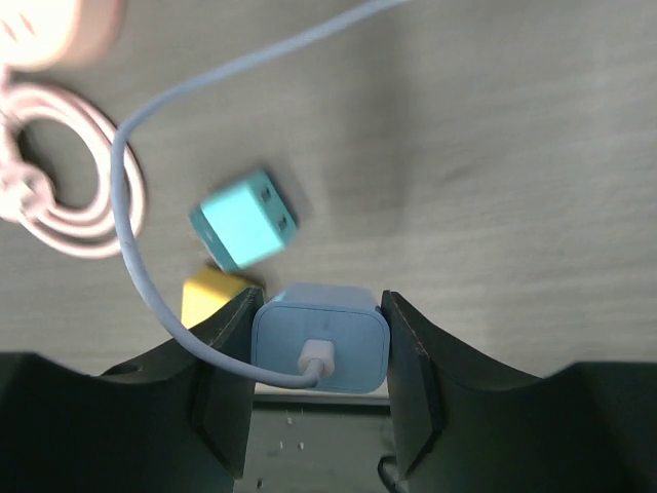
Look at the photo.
Distance of point (426, 172) from the lens?
[A] 33.9 centimeters
[B] 20.2 centimeters
[B] 20.2 centimeters
Compute the depth of point (230, 468) in camera coordinates.
[A] 9.8 centimeters
[B] 5.7 centimeters
[C] 3.4 centimeters
[A] 9.8 centimeters
So how far is point (426, 172) from point (16, 295)?
[A] 70.1 centimeters
[B] 35.0 centimeters
[B] 35.0 centimeters
Of point (92, 178) and point (565, 191), which has the smaller depth?
[A] point (92, 178)
[B] point (565, 191)
[B] point (565, 191)
